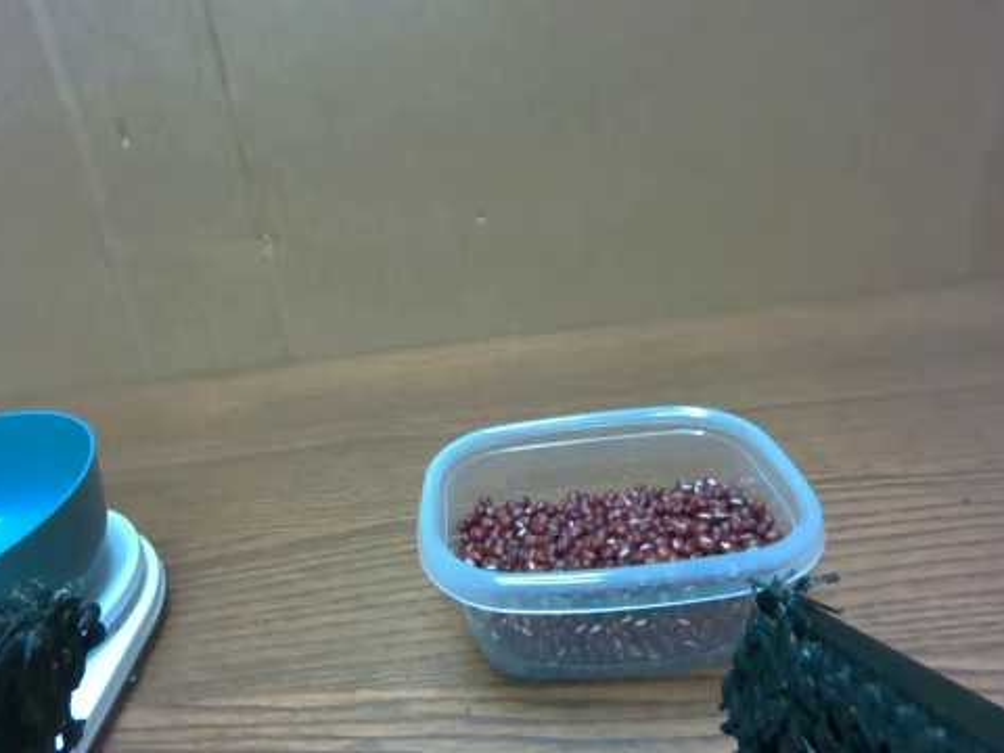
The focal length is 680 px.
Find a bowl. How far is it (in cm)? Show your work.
Position in the image: (639, 620)
Endpoints: (422, 566), (820, 522)
Span in pixels = √((820 - 422)² + (566 - 522)²) = 400 px
Real span ≈ 15.1 cm
Depth = focal length · real span / span in pixels = 680 · 15.1 / 400 = 25.7 cm
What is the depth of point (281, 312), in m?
0.64
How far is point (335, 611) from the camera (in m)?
0.35
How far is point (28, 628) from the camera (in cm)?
8.1
